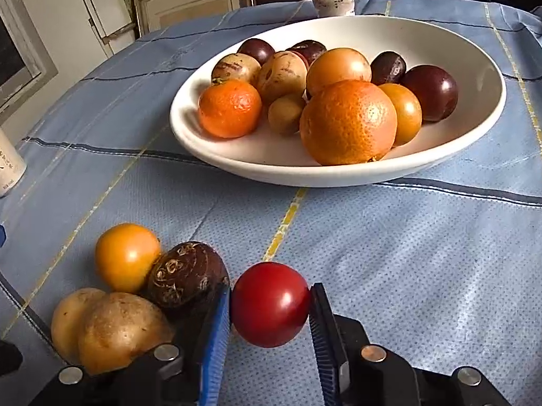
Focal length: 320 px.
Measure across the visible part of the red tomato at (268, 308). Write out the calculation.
Physical span ≈ 3.3 cm
Edge pixels: (263, 347), (275, 262)
Span in the image = √((275 − 263)² + (347 − 262)²) = 86 px
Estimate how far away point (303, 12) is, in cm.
45.1
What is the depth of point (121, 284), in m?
0.150
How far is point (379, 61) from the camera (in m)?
0.188
